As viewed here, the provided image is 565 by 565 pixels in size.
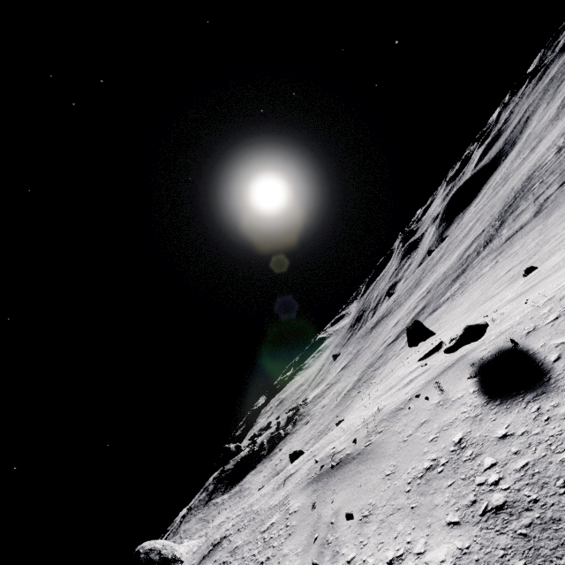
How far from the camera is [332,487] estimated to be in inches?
111

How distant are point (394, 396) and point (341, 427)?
145 centimetres

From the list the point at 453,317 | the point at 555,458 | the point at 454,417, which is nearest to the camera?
the point at 555,458

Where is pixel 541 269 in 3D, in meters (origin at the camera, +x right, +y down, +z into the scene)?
(4.95, -0.24, 5.39)

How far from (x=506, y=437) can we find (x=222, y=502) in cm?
3717

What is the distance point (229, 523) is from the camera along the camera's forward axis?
4.36 m

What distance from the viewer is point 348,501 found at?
2361 mm

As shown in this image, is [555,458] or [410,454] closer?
[555,458]

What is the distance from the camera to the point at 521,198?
65.2 feet

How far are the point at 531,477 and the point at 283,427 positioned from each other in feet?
135

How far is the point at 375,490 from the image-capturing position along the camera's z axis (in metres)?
2.21

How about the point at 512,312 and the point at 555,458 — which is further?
the point at 512,312

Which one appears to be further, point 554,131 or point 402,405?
point 554,131

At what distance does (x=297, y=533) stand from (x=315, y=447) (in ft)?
9.04

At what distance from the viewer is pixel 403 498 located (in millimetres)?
1894

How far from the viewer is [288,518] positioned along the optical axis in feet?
9.66

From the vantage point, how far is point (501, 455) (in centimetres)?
159

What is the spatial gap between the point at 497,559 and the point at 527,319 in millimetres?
2486

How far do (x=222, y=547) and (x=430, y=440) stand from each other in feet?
10.5

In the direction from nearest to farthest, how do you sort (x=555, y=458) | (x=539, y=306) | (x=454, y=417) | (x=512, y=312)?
(x=555, y=458)
(x=454, y=417)
(x=539, y=306)
(x=512, y=312)

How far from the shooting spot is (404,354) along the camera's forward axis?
1512 centimetres

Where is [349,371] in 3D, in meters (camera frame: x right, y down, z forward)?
(8.13, 10.82, 34.44)

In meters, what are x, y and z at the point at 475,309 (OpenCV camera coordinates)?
(6.64, 0.93, 9.72)
